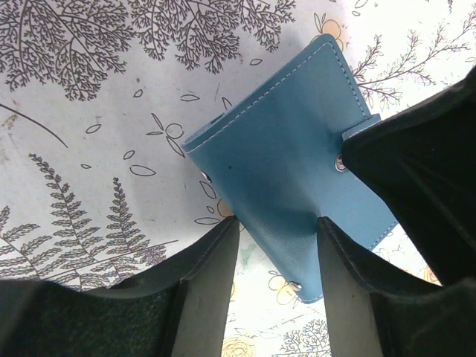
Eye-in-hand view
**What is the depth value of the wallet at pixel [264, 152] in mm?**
roughly 130 mm

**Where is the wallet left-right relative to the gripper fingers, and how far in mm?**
left 5 mm

